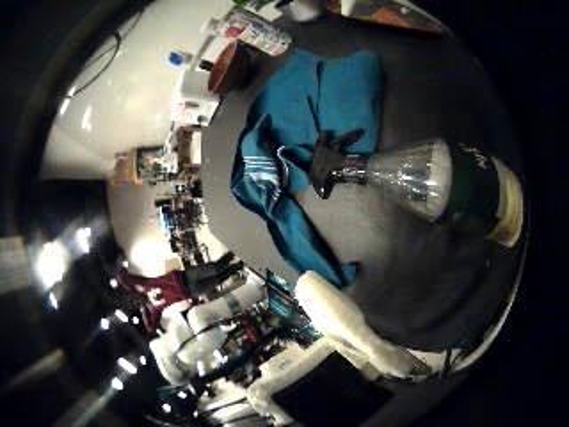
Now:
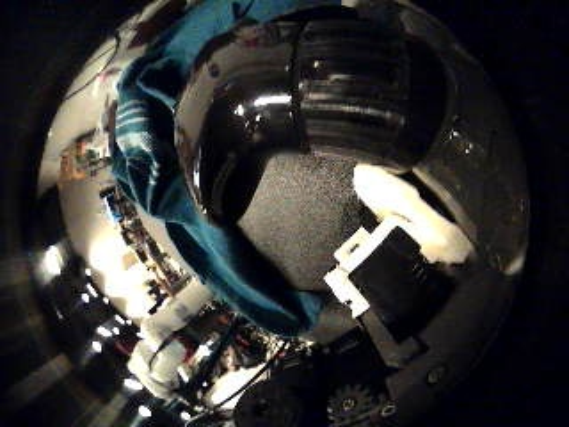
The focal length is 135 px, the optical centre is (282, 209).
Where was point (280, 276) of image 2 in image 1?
[333, 255]
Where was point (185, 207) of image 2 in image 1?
[285, 214]
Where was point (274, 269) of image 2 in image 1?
[331, 250]
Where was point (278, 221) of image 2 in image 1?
[335, 221]
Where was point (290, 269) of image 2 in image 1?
[340, 248]
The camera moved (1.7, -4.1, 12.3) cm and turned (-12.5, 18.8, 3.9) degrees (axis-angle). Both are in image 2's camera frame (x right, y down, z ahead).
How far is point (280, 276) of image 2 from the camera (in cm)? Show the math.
In image 1: (333, 255)
Lens distortion: small
With the camera's turn undone = (333, 255) rotated by (12.5, -18.8, -3.9) degrees = (287, 220)
Disparity in y = 220 - 276 = -56 px
Pixels from centre = 220 - 209 = 11 px
Depth = (focal length * move down - pixels from centre * move ahead) / disparity = (135 * (-4.1) - 11 * 12.3) / (-56) = (-553.5 - 135.3) / (-56) = -688.8 / (-56) = 12.3 cm
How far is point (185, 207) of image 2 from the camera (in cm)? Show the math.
In image 1: (285, 214)
Lens distortion: too large to triangulate
Depth by eye ≈ 11.4 cm
